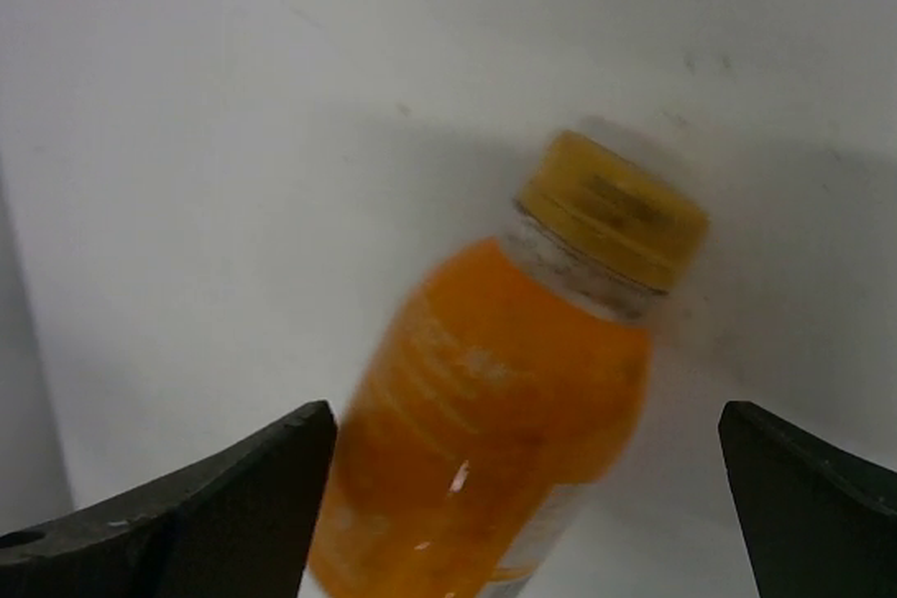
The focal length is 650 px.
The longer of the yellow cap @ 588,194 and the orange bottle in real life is the orange bottle.
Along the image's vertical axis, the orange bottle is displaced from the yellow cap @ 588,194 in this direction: down.
